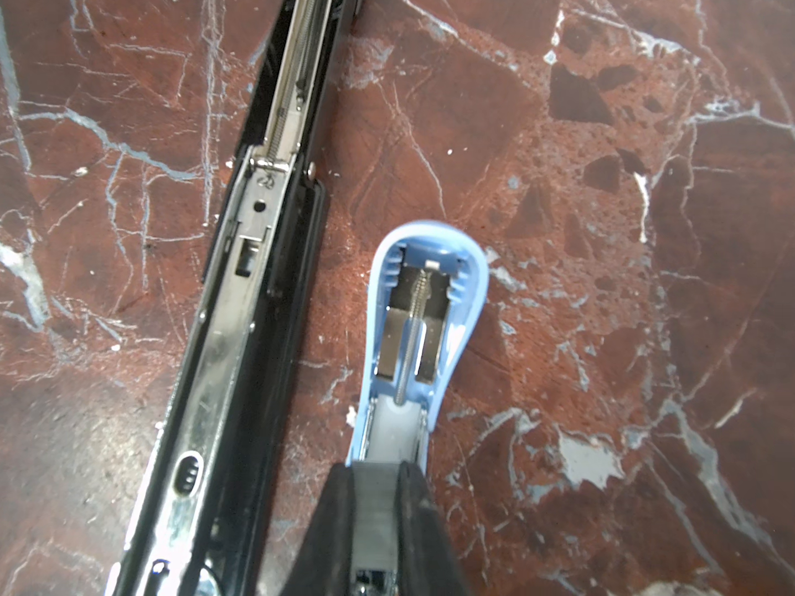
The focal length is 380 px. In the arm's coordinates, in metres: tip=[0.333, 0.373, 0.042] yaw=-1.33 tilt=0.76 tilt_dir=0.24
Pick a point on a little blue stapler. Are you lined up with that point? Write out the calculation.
Little blue stapler: pixel (375, 548)
Spot straight below the gripper: (366, 480)
Offset right in the picture: about 0.001 m
Offset up in the picture: about -0.011 m
Picture right, in the arm's axes = (cos(yaw), sin(yaw)) = (cos(-1.33), sin(-1.33)) = (0.238, -0.971)
Picture up, in the arm's axes = (-sin(yaw), cos(yaw)) = (0.971, 0.238)
Move = offset right * picture right + offset up * picture up = 0.001 * (0.238, -0.971) + (-0.011) * (0.971, 0.238) = (-0.010, -0.004) m
New position = tip + move = (0.333, 0.373) + (-0.010, -0.004) = (0.323, 0.369) m
Length of the move = sqrt((-0.010)^2 + (-0.004)^2) = 0.011 m
Lined up (within 0.02 m)? 0.011 < 0.02, so yes
